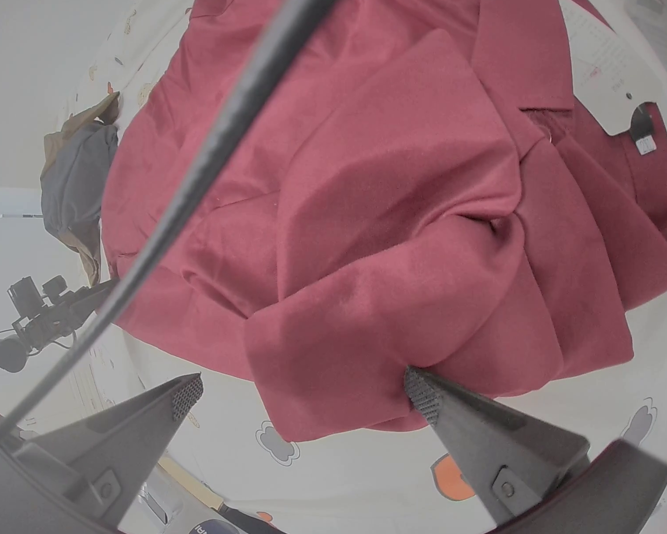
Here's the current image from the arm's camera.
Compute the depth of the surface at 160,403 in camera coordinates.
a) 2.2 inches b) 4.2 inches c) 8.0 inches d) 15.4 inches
a
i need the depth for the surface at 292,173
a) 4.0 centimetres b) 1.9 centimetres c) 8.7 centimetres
c
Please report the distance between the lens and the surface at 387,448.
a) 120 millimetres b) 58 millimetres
a
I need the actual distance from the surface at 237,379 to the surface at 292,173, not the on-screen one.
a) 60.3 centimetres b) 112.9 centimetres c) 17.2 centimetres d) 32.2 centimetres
c
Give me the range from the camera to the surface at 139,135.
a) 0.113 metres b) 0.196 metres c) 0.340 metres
b
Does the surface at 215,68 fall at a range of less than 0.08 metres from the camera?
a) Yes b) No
b
